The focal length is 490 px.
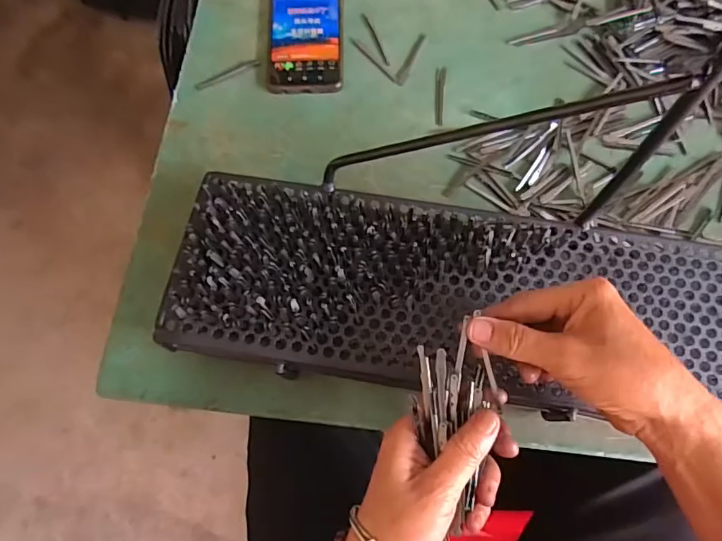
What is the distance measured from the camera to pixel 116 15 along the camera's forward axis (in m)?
1.32

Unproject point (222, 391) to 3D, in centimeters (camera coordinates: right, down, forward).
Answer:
(-11.7, 10.5, 42.1)

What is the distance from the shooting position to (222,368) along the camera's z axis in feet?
1.38

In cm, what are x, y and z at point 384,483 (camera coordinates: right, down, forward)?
(1.5, 12.6, 28.0)

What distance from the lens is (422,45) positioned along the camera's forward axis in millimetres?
520

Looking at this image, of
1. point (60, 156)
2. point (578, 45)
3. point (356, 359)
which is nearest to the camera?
point (356, 359)

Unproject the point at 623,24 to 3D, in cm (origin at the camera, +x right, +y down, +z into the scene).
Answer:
(27.7, -25.7, 50.4)

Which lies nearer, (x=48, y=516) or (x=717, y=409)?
(x=717, y=409)

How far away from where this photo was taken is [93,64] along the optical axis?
4.310 feet

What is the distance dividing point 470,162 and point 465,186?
0.085ft

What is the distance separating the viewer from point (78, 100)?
4.242ft

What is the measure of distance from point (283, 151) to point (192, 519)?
80.9cm

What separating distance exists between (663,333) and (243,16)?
0.51 metres

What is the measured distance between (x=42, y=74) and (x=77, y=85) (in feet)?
0.32

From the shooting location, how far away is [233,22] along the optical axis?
0.54 meters

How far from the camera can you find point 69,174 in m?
1.26

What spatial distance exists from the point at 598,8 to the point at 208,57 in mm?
413

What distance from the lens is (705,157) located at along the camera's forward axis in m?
0.45

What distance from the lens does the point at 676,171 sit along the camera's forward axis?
1.475 ft

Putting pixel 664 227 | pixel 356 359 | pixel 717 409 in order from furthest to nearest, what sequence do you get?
pixel 664 227 → pixel 356 359 → pixel 717 409

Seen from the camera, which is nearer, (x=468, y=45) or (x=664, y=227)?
(x=664, y=227)

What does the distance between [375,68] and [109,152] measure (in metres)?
0.96

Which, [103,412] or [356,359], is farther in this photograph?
[103,412]
